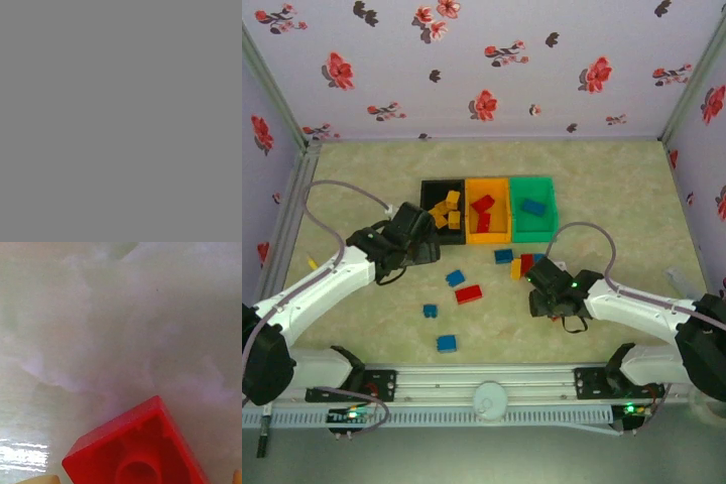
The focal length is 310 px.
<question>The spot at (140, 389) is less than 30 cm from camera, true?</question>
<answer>yes</answer>
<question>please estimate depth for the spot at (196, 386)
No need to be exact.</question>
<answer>10 cm</answer>
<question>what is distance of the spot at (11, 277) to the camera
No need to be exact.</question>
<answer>11 cm</answer>
